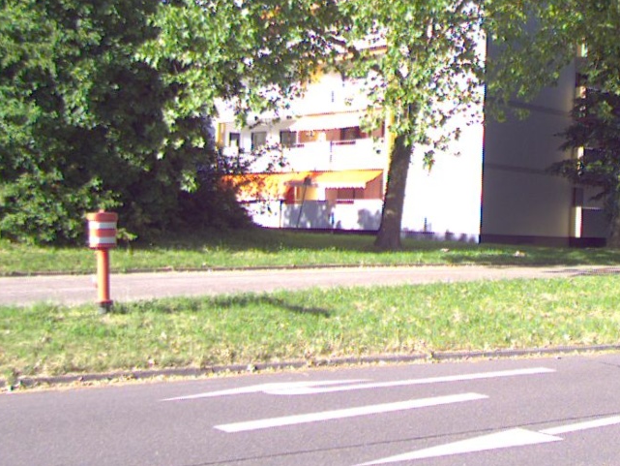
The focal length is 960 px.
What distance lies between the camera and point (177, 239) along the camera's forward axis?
2054cm

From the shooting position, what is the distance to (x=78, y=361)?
989 centimetres

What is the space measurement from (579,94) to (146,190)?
2288cm

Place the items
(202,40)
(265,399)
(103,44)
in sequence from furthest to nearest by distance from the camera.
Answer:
(103,44), (202,40), (265,399)

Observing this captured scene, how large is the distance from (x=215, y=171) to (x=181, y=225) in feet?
7.29

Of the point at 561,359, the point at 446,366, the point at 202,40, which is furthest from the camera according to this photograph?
the point at 202,40

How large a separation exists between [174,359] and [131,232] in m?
9.04

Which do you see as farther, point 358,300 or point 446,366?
point 358,300

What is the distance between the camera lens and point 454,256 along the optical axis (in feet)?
74.0

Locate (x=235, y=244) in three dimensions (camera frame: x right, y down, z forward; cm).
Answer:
(-163, 24, 2144)

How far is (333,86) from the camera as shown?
49.6 meters

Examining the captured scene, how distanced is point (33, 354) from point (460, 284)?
8.15 metres

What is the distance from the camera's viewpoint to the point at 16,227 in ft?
61.3

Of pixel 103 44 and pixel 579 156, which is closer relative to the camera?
pixel 103 44

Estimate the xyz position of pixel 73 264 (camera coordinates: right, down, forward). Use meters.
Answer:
(-4.20, 0.54, 17.36)

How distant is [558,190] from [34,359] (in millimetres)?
37534

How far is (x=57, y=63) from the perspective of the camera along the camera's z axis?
751 inches

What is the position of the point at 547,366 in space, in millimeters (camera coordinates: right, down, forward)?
(2805, 1510, 11123)

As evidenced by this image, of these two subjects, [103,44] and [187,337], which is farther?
[103,44]

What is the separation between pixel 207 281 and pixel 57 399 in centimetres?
716

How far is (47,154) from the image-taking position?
19515mm

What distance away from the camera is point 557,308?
14.6m

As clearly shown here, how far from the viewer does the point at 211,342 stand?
1094 centimetres
